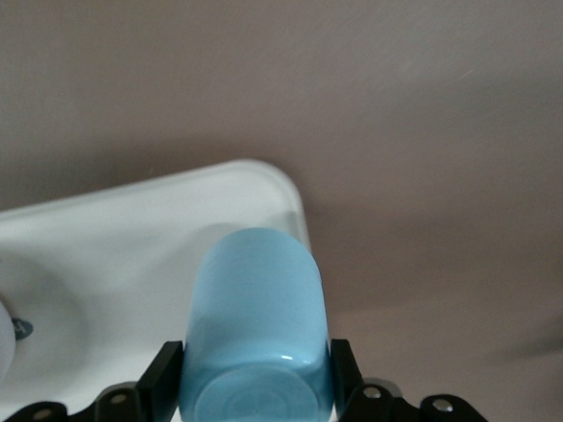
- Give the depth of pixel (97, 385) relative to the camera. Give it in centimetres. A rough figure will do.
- Pixel (97, 385) sits about 26 centimetres away.
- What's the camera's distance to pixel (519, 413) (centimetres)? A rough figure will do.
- Depth: 31 centimetres.
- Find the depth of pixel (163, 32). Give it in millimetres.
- 206 millimetres, roughly.
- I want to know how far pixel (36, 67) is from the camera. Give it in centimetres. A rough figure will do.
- 20 centimetres or so.
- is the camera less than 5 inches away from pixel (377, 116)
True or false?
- false
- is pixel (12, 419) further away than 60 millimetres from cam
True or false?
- true
